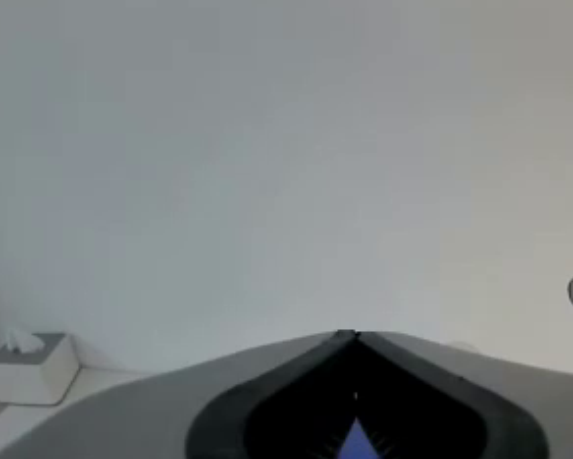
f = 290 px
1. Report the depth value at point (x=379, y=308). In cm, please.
47.6 cm
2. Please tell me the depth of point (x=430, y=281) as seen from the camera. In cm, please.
46.8 cm
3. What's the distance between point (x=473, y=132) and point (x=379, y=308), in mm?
348 mm
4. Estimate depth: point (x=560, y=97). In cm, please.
40.6 cm
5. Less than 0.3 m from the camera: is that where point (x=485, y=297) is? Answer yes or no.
no
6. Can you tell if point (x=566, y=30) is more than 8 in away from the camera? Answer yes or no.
yes
